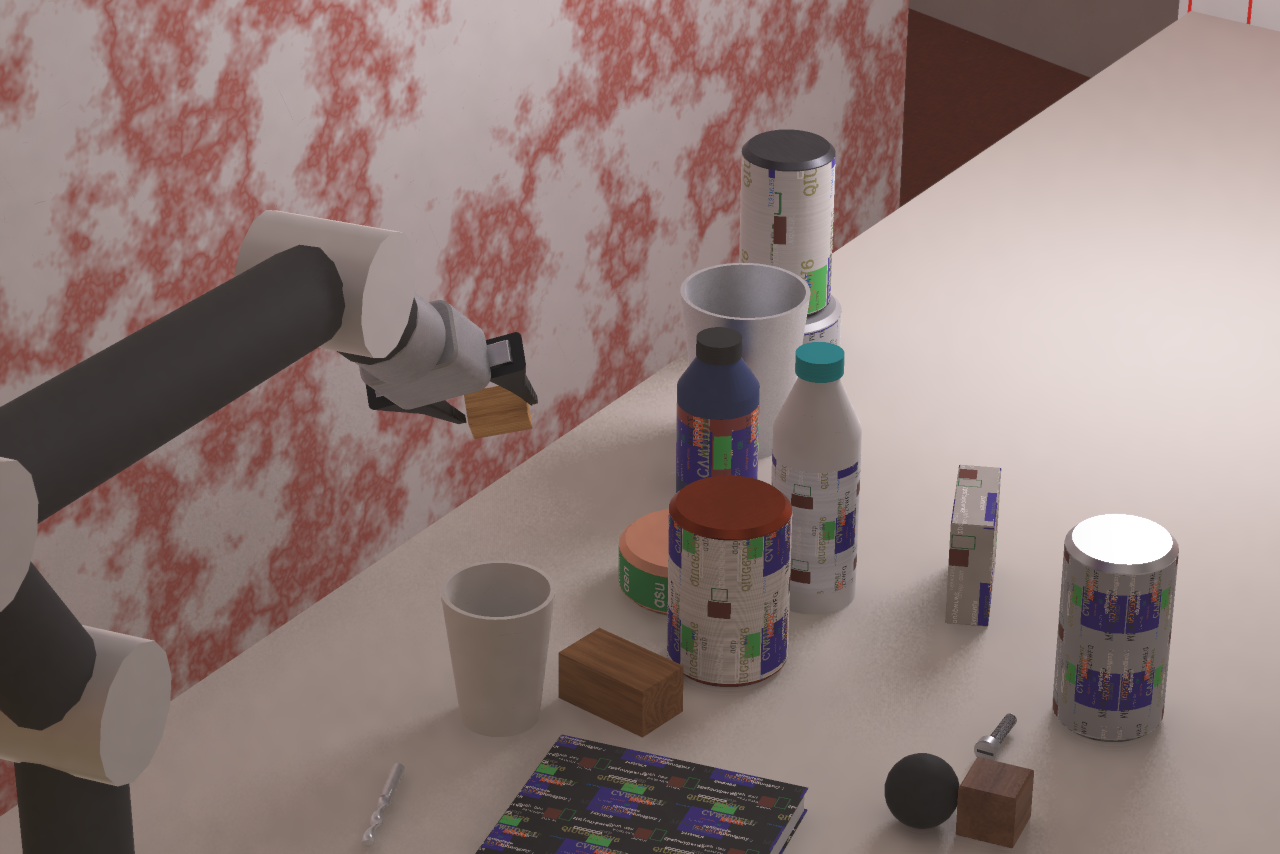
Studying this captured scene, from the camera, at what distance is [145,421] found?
1668 mm

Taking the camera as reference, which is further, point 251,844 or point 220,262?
point 220,262

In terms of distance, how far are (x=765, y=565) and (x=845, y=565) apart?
11.8 cm

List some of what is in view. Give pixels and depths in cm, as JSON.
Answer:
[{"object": "bottle", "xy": [717, 411], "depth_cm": 222.3}, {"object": "can", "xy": [1114, 627], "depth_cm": 197.6}]

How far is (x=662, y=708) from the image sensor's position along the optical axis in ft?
6.647

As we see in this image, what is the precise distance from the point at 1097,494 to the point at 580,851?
550mm

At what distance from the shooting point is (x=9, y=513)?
1.520 metres

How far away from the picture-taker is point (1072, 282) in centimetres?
256.5

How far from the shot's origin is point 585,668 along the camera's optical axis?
2.030m

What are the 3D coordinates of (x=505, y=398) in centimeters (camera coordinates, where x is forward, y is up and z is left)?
(216.9, 1.8, 8.5)

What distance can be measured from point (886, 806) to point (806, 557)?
218 mm

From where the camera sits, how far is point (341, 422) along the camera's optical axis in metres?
2.652

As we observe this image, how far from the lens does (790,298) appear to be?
231.9 cm

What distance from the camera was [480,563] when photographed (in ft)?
6.641

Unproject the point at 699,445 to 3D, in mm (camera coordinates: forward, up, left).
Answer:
(2238, -12, -39)

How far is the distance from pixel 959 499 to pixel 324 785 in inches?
17.38

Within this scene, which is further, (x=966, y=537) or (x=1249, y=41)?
(x=1249, y=41)

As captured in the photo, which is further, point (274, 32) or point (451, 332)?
point (274, 32)
